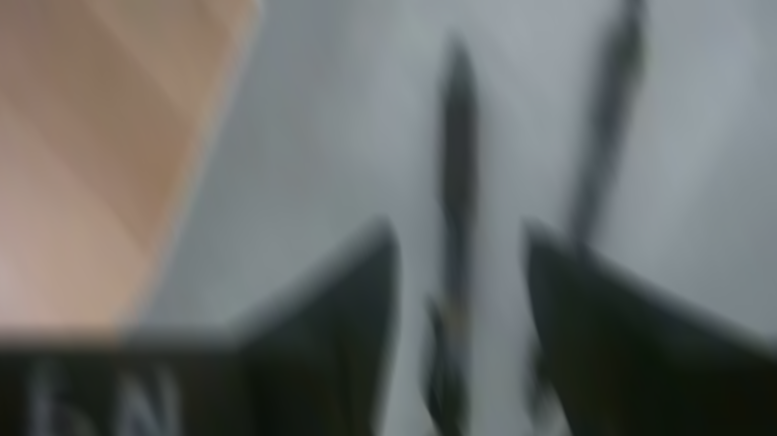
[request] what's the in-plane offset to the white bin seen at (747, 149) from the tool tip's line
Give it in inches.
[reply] right: 3.6 / up: 0.8
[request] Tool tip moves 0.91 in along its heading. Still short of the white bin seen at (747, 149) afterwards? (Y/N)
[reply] Y
